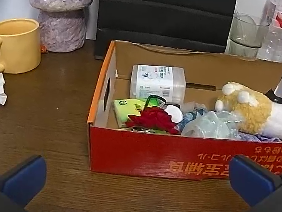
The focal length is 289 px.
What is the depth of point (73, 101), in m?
0.440
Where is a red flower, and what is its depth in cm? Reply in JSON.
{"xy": [153, 121], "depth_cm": 34.4}
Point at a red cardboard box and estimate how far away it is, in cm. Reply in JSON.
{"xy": [217, 158], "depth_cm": 30.0}
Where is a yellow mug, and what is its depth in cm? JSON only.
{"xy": [13, 46], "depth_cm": 46.4}
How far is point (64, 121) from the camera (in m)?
0.398
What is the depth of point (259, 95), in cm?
36.9
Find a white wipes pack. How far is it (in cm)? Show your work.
Location: (157, 81)
Edge pixels: (131, 78), (185, 87)
Size in pixels = √((185 − 131)² + (87 − 78)²) = 55 px
Physical size ≈ 8.3 cm
Distance = focal length × physical size ÷ size in pixels = 289 × 8.3 ÷ 55 = 43.6 cm
